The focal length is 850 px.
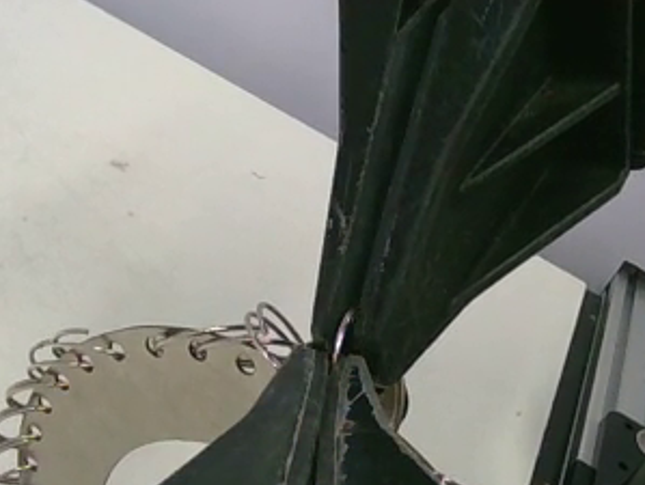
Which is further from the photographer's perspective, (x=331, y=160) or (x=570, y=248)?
(x=570, y=248)

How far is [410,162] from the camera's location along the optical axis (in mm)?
151

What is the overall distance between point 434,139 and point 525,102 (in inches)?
1.08

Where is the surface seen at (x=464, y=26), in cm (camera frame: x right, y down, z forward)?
(2.5, -3.8, 15.0)

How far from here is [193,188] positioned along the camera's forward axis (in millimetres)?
568

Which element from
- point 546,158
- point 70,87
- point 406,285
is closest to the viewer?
point 406,285

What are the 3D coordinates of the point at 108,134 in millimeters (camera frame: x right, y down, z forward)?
(-144, -73, 583)

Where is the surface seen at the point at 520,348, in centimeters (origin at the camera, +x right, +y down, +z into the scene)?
(13.3, 7.1, 56.0)

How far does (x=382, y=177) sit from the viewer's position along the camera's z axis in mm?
157

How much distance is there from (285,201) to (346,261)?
445mm

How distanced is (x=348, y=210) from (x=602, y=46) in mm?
62

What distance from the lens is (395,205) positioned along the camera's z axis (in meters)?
0.152

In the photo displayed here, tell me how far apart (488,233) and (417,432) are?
12.29 inches

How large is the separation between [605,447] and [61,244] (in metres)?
0.336

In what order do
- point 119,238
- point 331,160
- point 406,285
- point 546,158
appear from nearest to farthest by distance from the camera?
point 406,285, point 546,158, point 119,238, point 331,160

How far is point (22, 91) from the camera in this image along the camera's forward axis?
0.586m

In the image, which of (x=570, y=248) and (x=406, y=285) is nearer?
(x=406, y=285)

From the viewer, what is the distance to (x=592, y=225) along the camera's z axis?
695 millimetres

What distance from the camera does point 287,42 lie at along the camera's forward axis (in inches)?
28.89

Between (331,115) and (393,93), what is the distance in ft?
1.953

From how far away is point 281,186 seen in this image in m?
0.611

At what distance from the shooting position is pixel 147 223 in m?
0.521

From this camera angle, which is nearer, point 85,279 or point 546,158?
point 546,158
